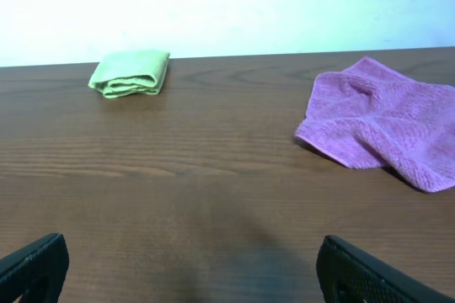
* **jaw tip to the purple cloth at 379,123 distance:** 353 mm.
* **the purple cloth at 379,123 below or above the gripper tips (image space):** Above.
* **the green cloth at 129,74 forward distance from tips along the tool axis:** 391 mm.
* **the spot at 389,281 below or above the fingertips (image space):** Below.
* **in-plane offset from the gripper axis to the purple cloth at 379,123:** Right 240 mm; down 46 mm.
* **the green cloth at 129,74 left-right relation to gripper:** Left.
